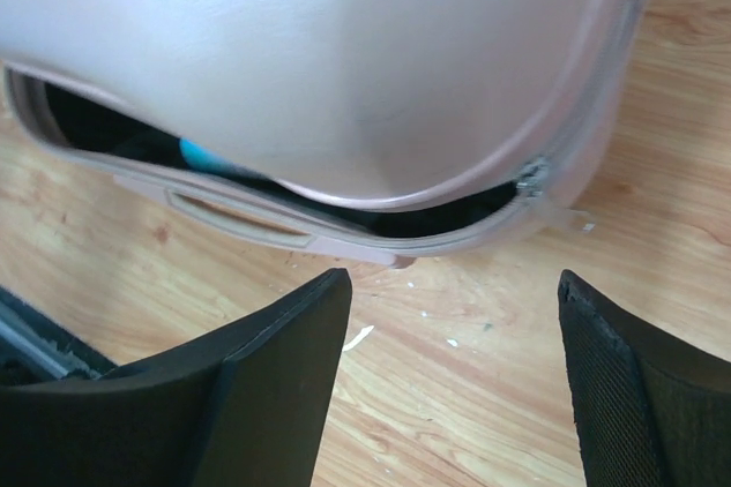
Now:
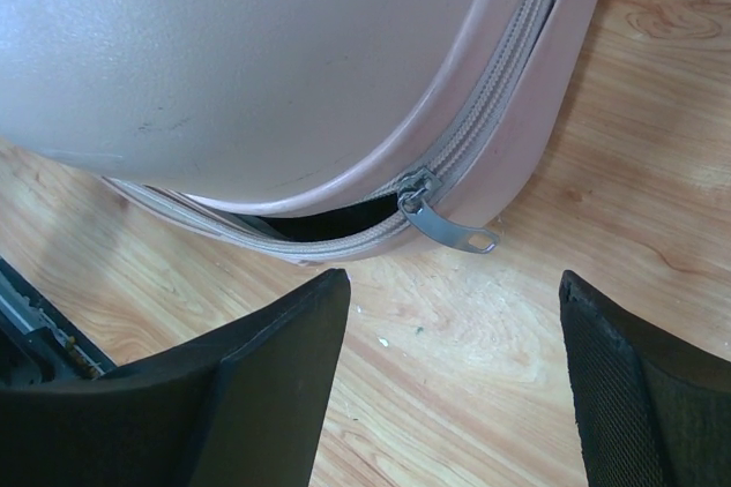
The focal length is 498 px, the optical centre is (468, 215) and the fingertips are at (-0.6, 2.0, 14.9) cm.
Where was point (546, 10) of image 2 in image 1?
[628, 21]
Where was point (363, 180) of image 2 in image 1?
[495, 168]
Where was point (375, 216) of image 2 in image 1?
[490, 206]
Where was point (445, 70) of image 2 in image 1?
[567, 71]
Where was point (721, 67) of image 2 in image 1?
out of view
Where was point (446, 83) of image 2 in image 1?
[570, 83]
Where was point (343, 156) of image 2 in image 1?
[488, 150]
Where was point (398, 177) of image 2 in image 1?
[519, 166]
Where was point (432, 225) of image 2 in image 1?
[544, 209]
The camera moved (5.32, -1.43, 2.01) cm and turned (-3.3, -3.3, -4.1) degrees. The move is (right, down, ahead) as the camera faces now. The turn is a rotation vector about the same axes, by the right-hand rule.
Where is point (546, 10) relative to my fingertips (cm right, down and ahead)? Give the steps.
Same point in image 1: (628, 21)
Lens distortion: small
Without the rotation = (628, 21) rotated by (3.3, 3.3, 4.1) degrees = (680, -4)
Shift in x = 680 − 546 = 134 px
Pixels from centre = 680 − 468 = 212 px
Depth = (focal length × move right − pixels from centre × move ahead) ÷ shift = (498 × 5.32 − 212 × 2.01) ÷ 134 = (2649.36 − 426.12) ÷ 134 = 2223.24 ÷ 134 = 16.6 cm
Right of the camera = (x − centre x) × depth ÷ focal length = (546 − 468) × 16.6 ÷ 498 = 2.6 cm
Down from the camera = (y − centre y) × depth ÷ focal length = (10 − 215) × 16.6 ÷ 498 = -6.8 cm
From the fingertips = (right, down, depth) − fingertips = (2.6, -6.8, 16.6) − (-0.6, 2.0, 14.9) = (3.2, -8.8, 1.7) cm
Would closing now pinch that exact spot? no
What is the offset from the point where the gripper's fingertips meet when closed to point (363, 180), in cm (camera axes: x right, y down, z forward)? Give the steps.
Same point in image 1: (495, 168)
Lens distortion: small
Without the rotation = (495, 168) rotated by (3.3, 3.3, 4.1) degrees = (529, 142)
Shift in x = 529 − 363 = 166 px
Pixels from centre = 529 − 468 = 61 px
Depth = (focal length × move right − pixels from centre × move ahead) ÷ shift = (498 × 5.32 − 61 × 2.01) ÷ 166 = (2649.36 − 122.61) ÷ 166 = 2526.75 ÷ 166 = 15.2 cm
Right of the camera = (x − centre x) × depth ÷ focal length = (363 − 468) × 15.2 ÷ 498 = -3.2 cm
Down from the camera = (y − centre y) × depth ÷ focal length = (180 − 215) × 15.2 ÷ 498 = -1.1 cm
From the fingertips = (right, down, depth) − fingertips = (-3.2, -1.1, 15.2) − (-0.6, 2.0, 14.9) = (-2.6, -3.1, 0.3) cm
Would closing now pinch that exact spot? no
